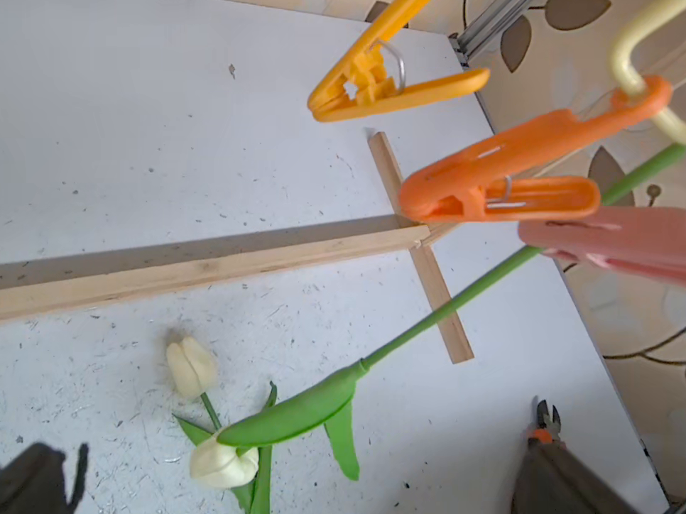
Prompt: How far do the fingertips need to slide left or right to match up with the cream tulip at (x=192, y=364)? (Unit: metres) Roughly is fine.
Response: left by 0.09

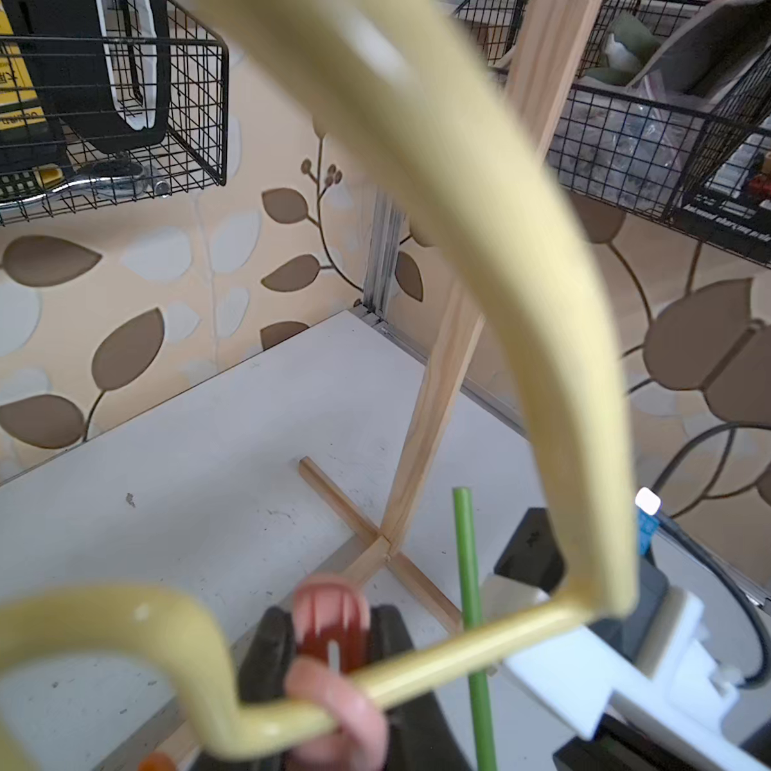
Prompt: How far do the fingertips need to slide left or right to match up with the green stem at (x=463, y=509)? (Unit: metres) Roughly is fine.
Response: right by 0.04

